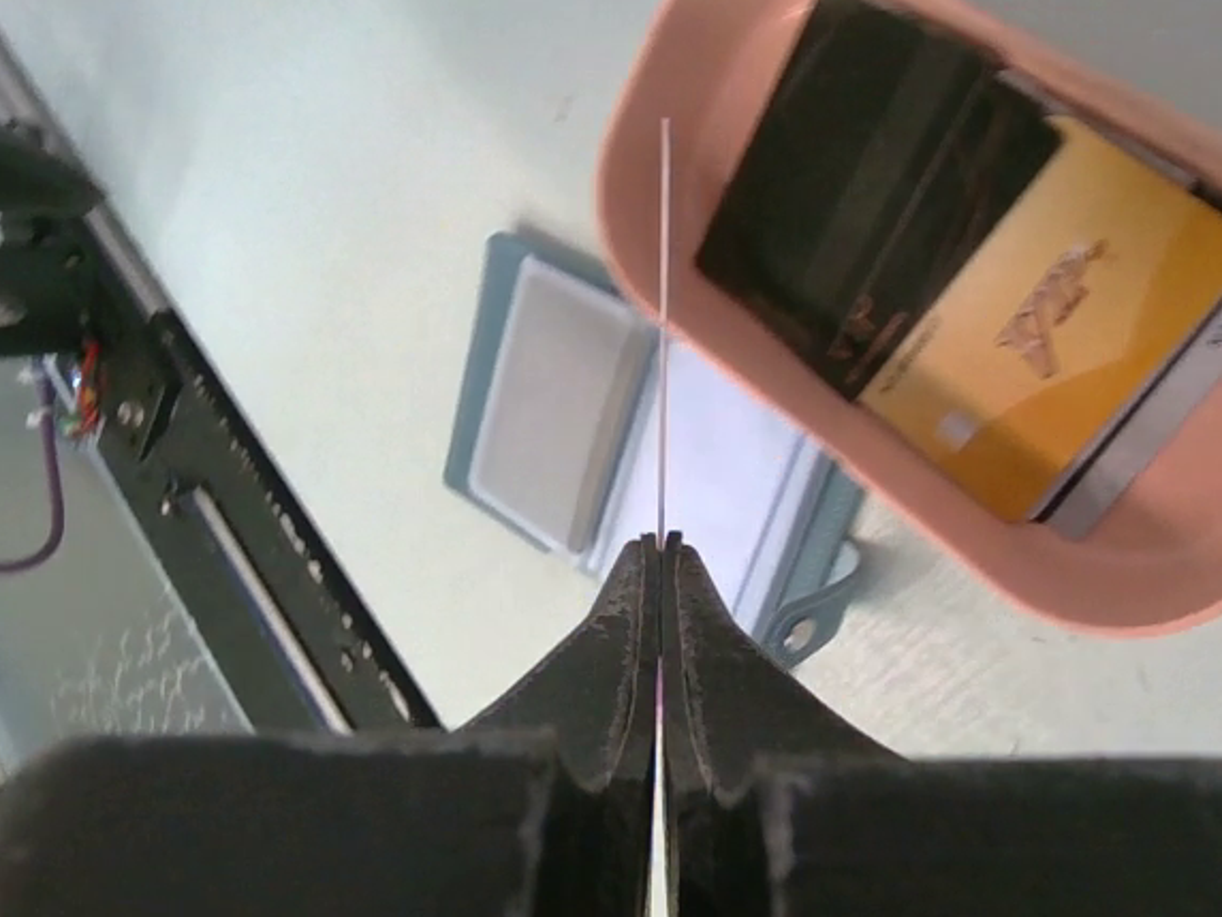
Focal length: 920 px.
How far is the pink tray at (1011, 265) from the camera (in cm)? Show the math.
Physical size ≈ 10.3 cm
Endpoints: (890, 504), (1107, 79)
Size in pixels = sqrt((1107 - 890)^2 + (504 - 79)^2) = 477 px
Distance from the camera = focal length * physical size / size in pixels = 920 * 10.3 / 477 = 19.9 cm
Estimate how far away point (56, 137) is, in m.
0.527
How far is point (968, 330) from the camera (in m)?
0.233
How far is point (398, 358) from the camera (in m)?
0.382
